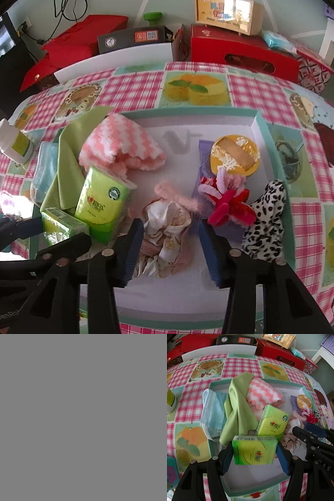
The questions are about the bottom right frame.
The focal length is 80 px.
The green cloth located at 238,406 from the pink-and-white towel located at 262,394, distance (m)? Close to 0.047m.
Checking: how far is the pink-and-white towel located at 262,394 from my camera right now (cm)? It's about 13.2cm away.
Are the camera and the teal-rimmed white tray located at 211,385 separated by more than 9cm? Yes.
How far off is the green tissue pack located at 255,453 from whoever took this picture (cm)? Estimated at 10.2cm.
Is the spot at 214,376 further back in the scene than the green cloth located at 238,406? Yes.
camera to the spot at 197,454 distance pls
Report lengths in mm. The spot at 197,454 sits about 119mm away.
